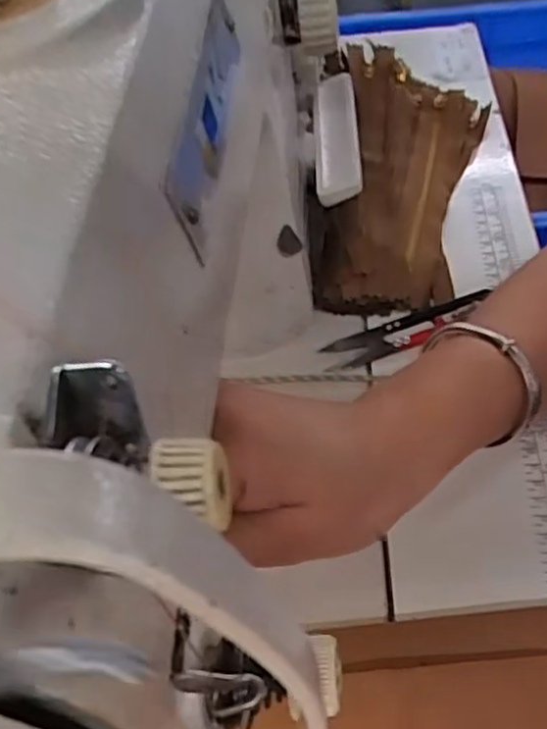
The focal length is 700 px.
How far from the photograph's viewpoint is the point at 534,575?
296 millimetres

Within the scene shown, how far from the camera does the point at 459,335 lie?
30.7cm

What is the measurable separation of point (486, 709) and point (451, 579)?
63 mm

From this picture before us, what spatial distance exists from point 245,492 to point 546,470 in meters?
0.184

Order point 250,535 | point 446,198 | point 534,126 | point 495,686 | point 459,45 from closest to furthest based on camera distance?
1. point 250,535
2. point 495,686
3. point 446,198
4. point 459,45
5. point 534,126

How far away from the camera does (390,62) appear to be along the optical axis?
1.709ft

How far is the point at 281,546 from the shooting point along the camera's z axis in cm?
22.5

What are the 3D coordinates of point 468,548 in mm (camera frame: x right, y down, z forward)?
(91, 85, 310)

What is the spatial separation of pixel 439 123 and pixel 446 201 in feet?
0.239

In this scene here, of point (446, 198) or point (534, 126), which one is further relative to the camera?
point (534, 126)

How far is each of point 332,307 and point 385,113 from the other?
0.168 metres

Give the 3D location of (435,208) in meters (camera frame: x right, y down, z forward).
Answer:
(0.105, -0.097, 0.466)

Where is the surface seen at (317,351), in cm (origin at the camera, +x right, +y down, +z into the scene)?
(2.6, -0.5, 40.6)

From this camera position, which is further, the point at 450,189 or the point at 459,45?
the point at 459,45

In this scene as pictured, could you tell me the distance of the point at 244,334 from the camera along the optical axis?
15.74 inches

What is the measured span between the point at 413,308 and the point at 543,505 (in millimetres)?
144

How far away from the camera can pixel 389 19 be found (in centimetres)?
86.2

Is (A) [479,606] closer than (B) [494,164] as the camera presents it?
Yes

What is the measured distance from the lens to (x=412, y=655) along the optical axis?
0.277 metres

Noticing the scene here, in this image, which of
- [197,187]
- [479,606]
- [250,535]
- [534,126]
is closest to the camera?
[197,187]

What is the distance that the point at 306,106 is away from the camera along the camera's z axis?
1.547ft

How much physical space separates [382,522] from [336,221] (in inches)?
9.51

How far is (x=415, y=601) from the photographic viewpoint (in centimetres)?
29.7
